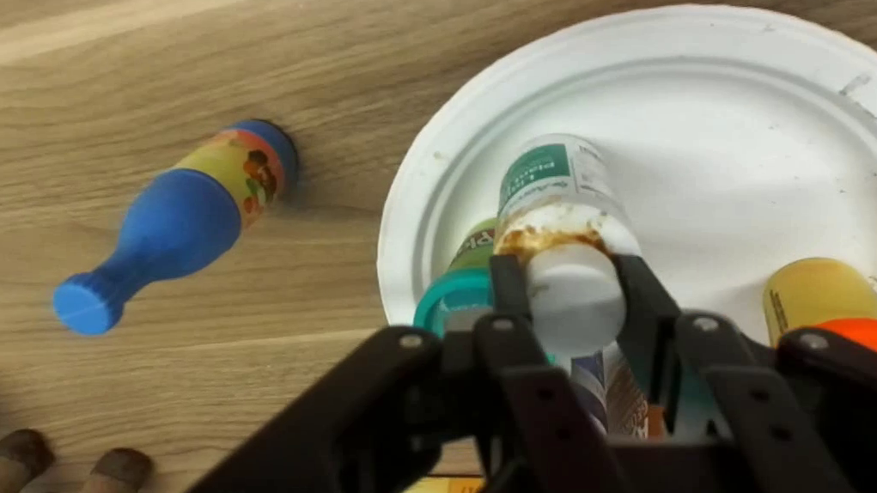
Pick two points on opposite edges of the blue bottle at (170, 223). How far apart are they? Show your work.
Real span ≈ 3.2 cm
Edge pixels: (144, 188), (203, 267)
Span in pixels = sqrt((203 - 144)^2 + (267 - 188)^2) = 99 px
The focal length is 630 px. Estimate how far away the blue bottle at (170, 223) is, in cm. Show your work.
Distance = focal length * real span / span in pixels = 630 * 3.2 / 99 = 20.4 cm
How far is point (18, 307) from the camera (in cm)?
33.2
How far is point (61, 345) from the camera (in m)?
0.340
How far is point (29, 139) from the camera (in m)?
0.280
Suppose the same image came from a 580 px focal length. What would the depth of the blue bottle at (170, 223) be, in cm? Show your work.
Distance = focal length * real span / span in pixels = 580 * 3.2 / 99 = 18.7 cm
